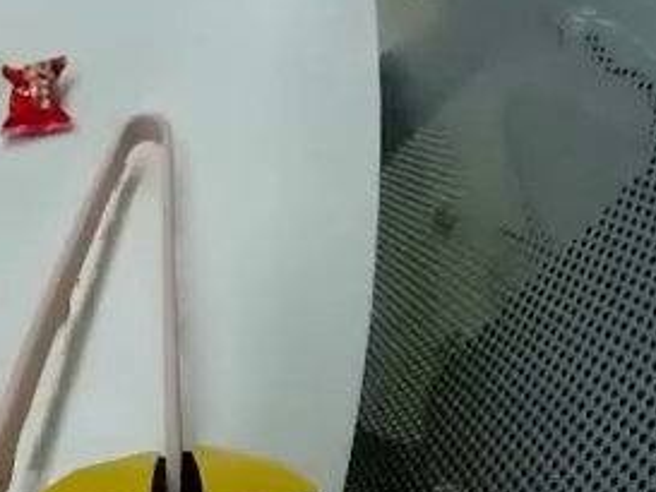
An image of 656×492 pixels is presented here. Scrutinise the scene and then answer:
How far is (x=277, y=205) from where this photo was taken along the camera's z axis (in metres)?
0.191

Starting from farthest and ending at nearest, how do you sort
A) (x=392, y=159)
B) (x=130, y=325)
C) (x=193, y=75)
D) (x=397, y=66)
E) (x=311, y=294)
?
(x=397, y=66)
(x=392, y=159)
(x=193, y=75)
(x=311, y=294)
(x=130, y=325)

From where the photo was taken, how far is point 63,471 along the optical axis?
118mm

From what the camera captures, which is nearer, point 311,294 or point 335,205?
point 311,294

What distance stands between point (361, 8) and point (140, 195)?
0.202 m

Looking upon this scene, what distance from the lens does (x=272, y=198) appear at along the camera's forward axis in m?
0.193

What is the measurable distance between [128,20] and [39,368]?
0.205 m

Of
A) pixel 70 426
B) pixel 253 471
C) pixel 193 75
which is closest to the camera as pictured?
pixel 253 471

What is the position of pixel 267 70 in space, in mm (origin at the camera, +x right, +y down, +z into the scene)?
(-27, -85, 239)

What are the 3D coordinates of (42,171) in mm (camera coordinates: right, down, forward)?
(-110, -29, 174)

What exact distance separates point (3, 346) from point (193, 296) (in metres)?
0.064

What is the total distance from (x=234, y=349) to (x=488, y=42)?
17.9 centimetres

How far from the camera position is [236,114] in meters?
0.216

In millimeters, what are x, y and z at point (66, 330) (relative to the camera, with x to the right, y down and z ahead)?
(-80, 28, 142)

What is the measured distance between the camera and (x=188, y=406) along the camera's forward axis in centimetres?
14.0

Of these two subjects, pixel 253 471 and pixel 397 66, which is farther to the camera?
pixel 397 66

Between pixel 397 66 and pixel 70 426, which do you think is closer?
pixel 70 426

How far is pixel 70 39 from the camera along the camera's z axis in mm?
227

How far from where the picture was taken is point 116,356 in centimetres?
14.2

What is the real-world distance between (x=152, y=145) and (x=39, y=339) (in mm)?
97

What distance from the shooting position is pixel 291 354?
0.158 meters

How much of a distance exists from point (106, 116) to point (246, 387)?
131mm

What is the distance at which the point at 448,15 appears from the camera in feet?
0.805
